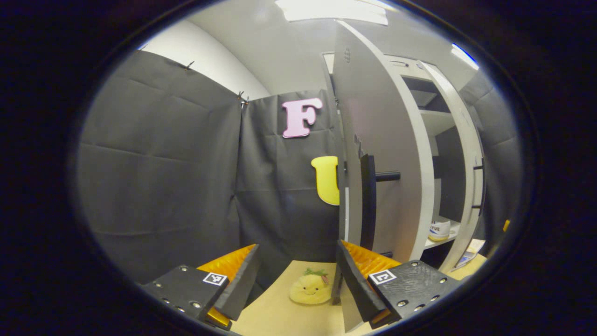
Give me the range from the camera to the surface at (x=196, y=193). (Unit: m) About 0.672 m.
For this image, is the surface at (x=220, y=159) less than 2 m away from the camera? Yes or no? Yes.
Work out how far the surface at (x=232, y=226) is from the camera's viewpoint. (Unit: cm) About 86.8 cm.
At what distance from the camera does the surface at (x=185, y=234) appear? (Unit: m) About 0.531 m.
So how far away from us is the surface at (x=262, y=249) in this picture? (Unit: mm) About 893 mm.
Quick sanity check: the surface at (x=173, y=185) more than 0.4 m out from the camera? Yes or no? Yes.
